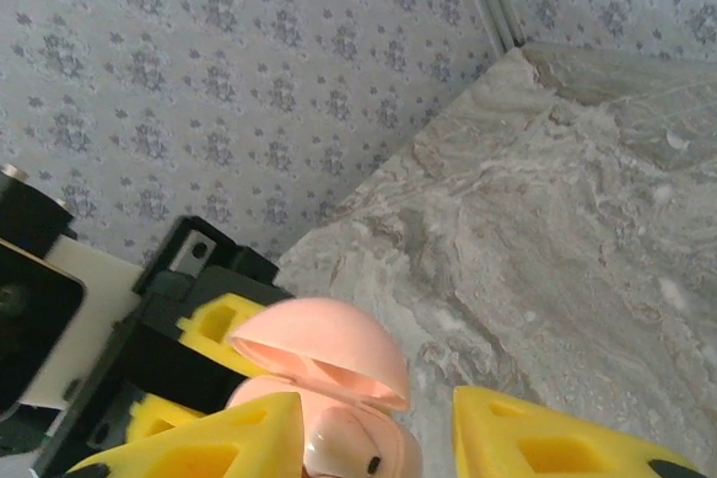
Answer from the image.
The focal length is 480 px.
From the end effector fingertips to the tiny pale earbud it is 1.4 centimetres.
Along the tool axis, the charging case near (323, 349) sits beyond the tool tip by 1.0 centimetres.
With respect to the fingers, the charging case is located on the left.
